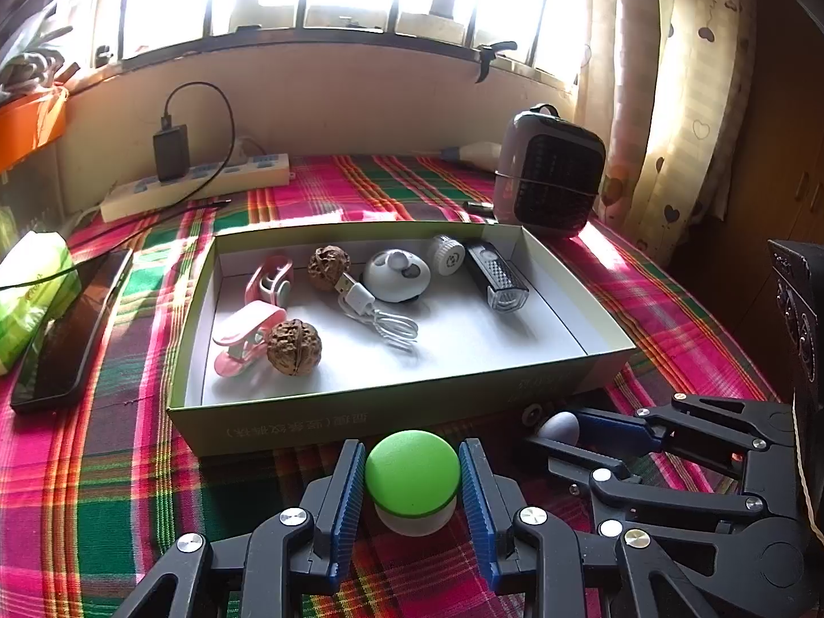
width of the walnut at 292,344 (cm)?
2.6 centimeters
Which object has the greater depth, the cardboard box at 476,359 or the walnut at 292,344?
the cardboard box
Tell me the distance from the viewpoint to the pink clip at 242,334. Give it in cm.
15.3 centimeters
